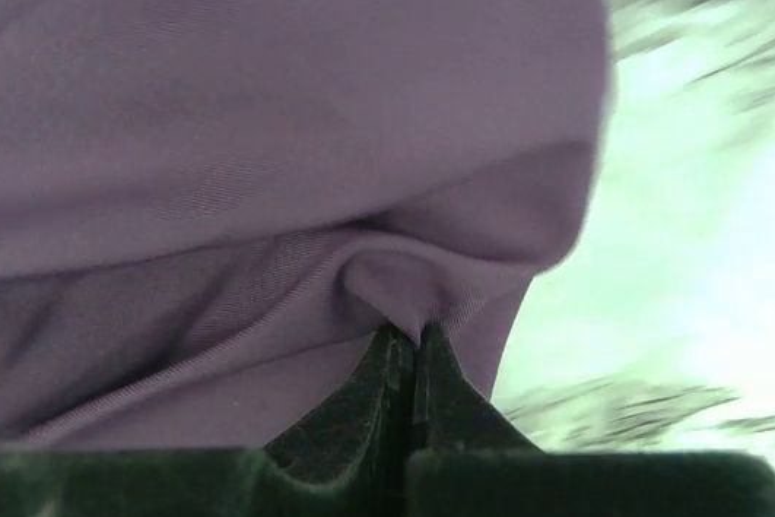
Input: Tell me how much farther the gripper must advance to line up with the purple skirt near 184,124. I need it in centimeters.
Output: 3.7 centimeters
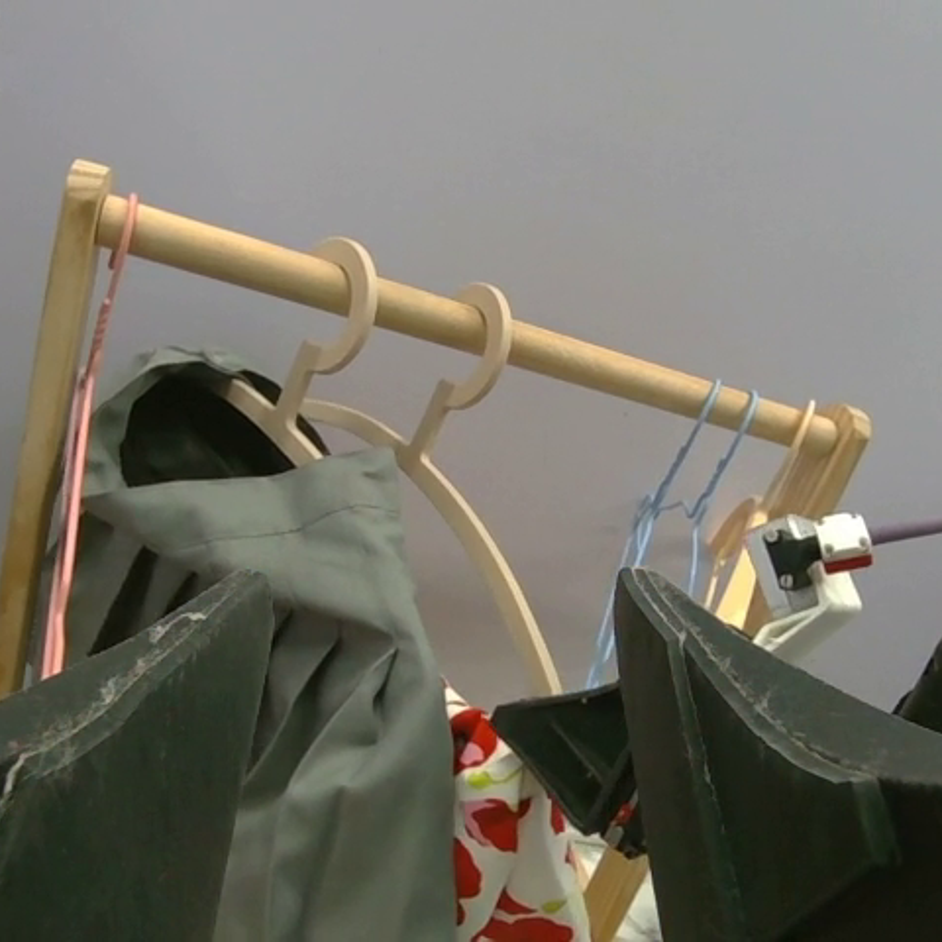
Input: Tell me how much farther the gripper must advance to line up with the wooden rail near 434,316. I need it in centimeters.
Output: 31.7 centimeters
